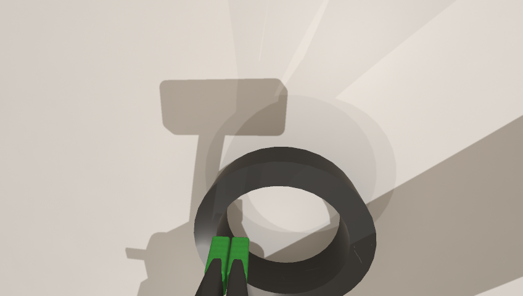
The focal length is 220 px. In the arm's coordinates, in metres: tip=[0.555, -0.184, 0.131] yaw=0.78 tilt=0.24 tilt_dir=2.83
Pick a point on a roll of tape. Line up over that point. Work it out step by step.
Roll of tape: at (309, 176)
Spot straight below the gripper: (247, 198)
Offset right in the image ≈ 0.035 m
Offset up in the image ≈ 0.031 m
Image right, in the arm's axes = (cos(yaw), sin(yaw)) = (cos(0.78), sin(0.78)) = (0.711, 0.703)
Image up, in the arm's axes = (-sin(yaw), cos(yaw)) = (-0.703, 0.711)
Move = offset right * image right + offset up * image up = 0.035 * (0.711, 0.703) + 0.031 * (-0.703, 0.711) = (0.003, 0.047) m
Target = tip + move = (0.555, -0.184) + (0.003, 0.047) = (0.558, -0.137) m
Length of the move = sqrt(0.003^2 + 0.047^2) = 0.047 m
Already lined up (within 0.02 m)? 0.047 >= 0.02, so no
